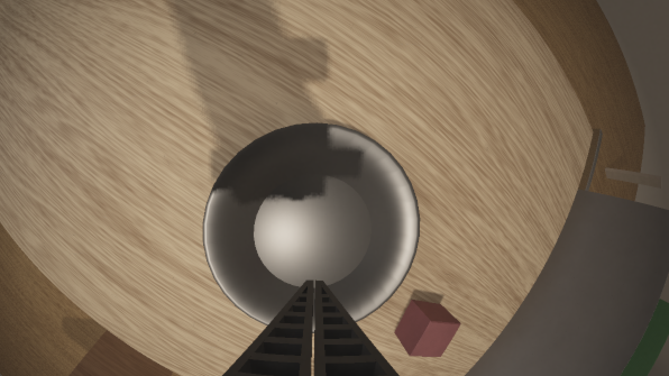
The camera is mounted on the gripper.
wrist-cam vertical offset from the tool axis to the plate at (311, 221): Up 0.5 cm
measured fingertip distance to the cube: 14.2 cm
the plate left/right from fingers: Left 0.3 cm
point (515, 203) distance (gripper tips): 25.1 cm
